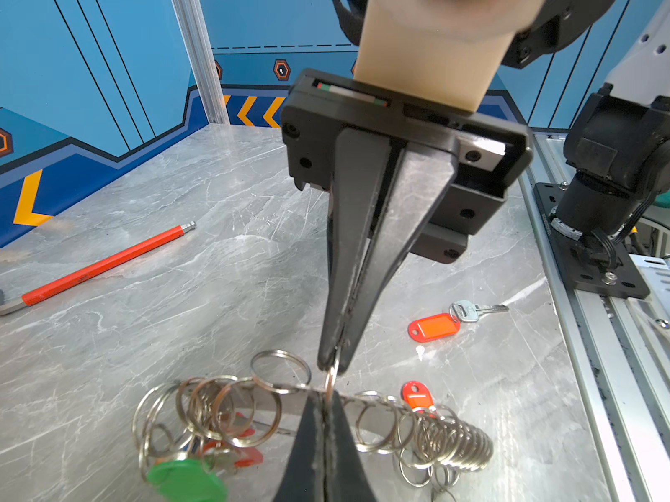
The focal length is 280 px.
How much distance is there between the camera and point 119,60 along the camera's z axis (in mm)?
531

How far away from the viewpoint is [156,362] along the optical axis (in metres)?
0.257

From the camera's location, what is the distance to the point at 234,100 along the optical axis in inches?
29.38

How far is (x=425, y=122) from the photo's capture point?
11.4cm

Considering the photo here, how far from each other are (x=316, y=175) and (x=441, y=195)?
68mm

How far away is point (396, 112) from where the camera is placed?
112 mm

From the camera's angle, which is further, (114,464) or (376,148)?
(114,464)

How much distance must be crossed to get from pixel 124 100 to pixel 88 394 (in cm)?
55.4

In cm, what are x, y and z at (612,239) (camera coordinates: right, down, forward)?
(31.4, -1.3, 33.3)

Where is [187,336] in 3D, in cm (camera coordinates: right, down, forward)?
(-14.7, 7.9, 27.6)

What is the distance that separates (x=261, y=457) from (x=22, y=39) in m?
0.635

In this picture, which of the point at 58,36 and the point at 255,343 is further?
the point at 58,36

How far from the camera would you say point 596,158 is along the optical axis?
289 mm

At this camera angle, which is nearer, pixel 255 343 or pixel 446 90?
pixel 446 90

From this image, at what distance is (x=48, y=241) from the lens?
391mm

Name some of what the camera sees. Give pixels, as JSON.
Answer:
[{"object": "keyring", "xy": [331, 382]}]

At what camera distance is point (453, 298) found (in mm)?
301

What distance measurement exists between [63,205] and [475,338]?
0.669 meters
